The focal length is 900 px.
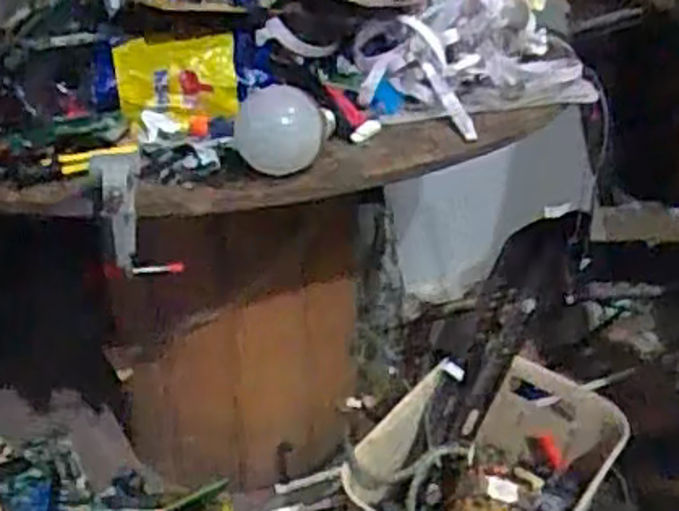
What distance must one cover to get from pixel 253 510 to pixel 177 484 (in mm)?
119

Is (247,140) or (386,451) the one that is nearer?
(247,140)

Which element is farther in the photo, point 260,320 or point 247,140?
point 260,320

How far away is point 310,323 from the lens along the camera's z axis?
904 millimetres

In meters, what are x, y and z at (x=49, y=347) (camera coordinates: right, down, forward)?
(-0.409, 0.130, 1.251)

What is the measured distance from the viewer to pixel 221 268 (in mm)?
1060

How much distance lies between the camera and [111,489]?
3.242 feet

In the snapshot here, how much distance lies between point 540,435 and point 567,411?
4.3 centimetres

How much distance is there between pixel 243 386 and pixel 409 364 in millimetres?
354

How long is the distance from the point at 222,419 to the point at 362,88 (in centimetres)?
40.6

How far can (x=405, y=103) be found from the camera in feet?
2.604

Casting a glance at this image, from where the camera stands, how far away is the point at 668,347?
4.443ft

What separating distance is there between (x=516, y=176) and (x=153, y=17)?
847mm

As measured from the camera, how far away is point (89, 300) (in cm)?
120.4

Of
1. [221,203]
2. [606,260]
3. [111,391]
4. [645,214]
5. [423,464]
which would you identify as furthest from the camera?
[645,214]

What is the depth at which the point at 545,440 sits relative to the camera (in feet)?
3.313

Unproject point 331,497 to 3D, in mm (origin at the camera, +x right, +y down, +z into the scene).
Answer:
(-10, 265, 995)

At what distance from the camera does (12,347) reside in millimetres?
1273

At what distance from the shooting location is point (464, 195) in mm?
1494

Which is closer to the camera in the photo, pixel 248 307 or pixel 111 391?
pixel 248 307

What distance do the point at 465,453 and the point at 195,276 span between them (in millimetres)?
387

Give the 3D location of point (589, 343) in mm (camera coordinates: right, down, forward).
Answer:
(343, 121, 1277)

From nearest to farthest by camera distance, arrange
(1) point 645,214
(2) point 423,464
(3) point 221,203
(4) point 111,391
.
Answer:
(3) point 221,203
(2) point 423,464
(4) point 111,391
(1) point 645,214
